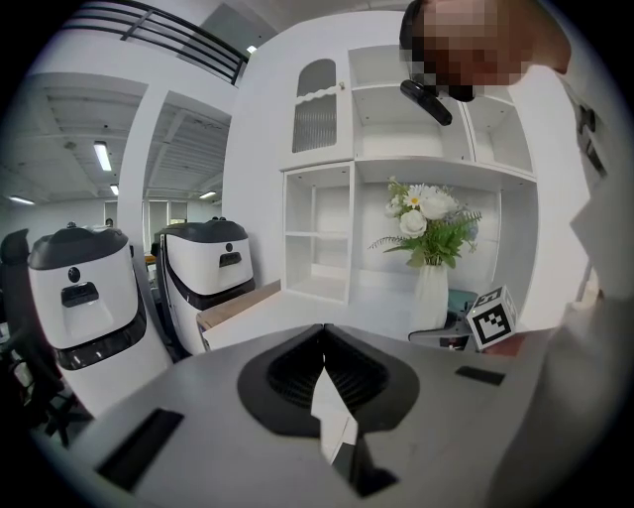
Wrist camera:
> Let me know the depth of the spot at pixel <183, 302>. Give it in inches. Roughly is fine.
Depth: 25in.
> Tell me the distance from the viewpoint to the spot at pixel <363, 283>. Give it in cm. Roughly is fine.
About 71cm from the camera.
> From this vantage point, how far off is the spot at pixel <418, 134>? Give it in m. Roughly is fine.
0.50m, roughly.
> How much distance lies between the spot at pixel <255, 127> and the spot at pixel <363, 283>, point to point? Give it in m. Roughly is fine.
Roughly 1.44m.
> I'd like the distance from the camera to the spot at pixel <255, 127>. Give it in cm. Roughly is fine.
It's 98cm away.
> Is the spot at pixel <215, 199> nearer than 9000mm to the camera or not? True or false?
true
